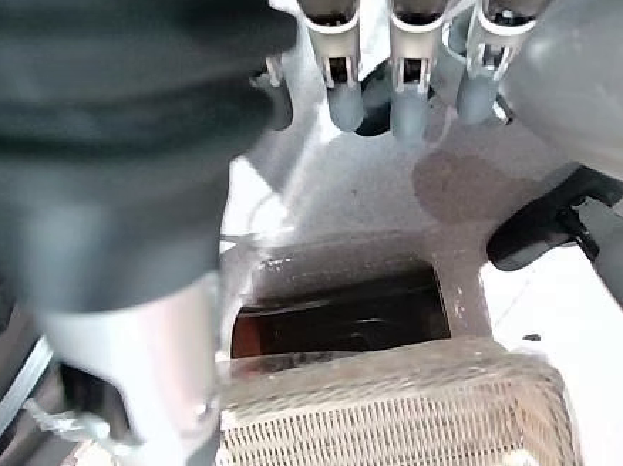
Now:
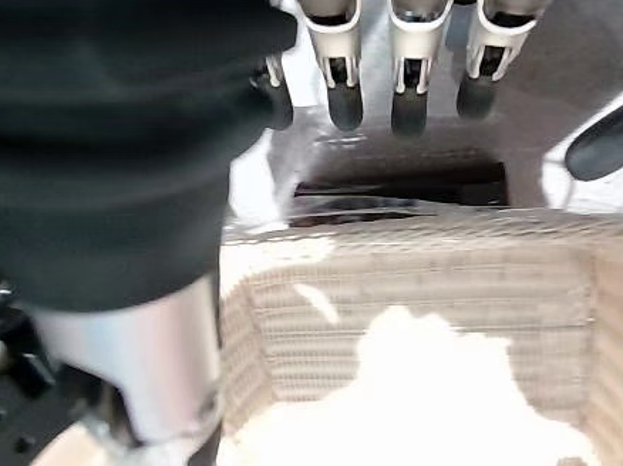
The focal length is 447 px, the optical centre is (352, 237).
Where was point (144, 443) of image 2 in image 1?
on the gripper
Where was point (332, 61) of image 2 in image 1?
on the gripper
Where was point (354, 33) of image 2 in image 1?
on the gripper
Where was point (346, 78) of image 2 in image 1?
on the gripper
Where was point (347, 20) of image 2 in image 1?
on the gripper
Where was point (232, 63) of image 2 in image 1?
on the gripper
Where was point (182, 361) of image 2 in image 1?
on the gripper
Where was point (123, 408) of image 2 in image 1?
on the gripper
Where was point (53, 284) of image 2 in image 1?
on the gripper
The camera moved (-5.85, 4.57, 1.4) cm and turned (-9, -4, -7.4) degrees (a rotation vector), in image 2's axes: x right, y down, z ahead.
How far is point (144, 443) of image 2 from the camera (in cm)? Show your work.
In image 1: it moves with the camera, so can't triangulate
Depth by eye ≈ 8.6 cm
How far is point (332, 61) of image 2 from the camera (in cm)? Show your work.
In image 1: it moves with the camera, so can't triangulate
Depth by eye ≈ 15.1 cm
